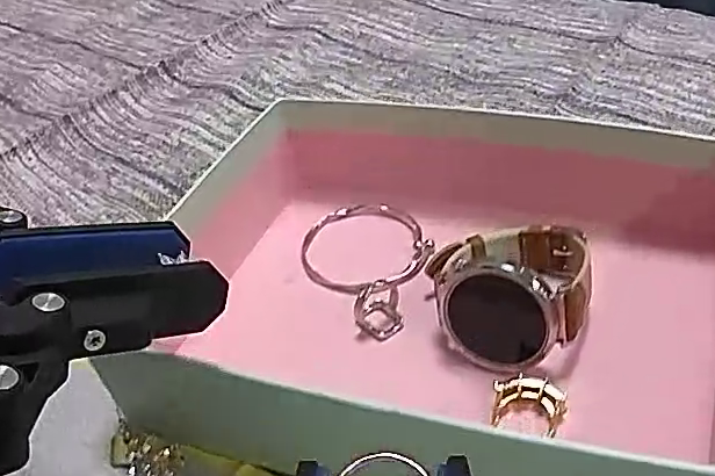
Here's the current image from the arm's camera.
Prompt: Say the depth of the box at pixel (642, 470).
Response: About 6.0in.

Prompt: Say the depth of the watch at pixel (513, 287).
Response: About 8.6in.

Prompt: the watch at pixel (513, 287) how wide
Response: About 2.0in.

